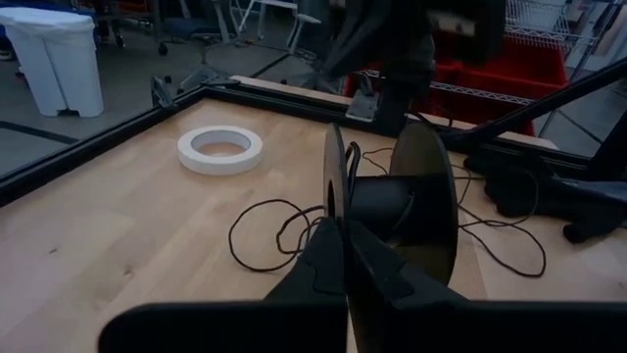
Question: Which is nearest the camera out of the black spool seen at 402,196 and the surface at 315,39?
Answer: Closer: the black spool seen at 402,196

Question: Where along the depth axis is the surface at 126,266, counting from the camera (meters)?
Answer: About 0.272 meters.

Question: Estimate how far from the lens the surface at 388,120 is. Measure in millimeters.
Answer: Somewhere near 564 millimeters.

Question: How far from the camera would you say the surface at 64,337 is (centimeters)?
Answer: Somewhere near 21.6 centimeters.

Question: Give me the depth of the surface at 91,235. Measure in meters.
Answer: Around 0.295 meters.

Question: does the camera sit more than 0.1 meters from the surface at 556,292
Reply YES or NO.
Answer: YES

